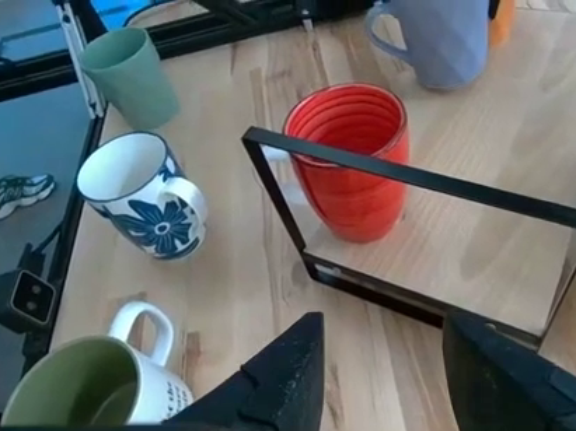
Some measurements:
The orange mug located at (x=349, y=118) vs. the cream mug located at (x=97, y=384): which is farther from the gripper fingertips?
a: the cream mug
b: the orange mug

a

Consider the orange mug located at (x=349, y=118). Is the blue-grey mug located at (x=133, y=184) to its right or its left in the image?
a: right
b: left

b

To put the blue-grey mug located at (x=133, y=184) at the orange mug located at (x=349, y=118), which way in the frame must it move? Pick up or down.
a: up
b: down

a

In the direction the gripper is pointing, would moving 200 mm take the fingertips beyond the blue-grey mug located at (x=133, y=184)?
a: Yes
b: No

b

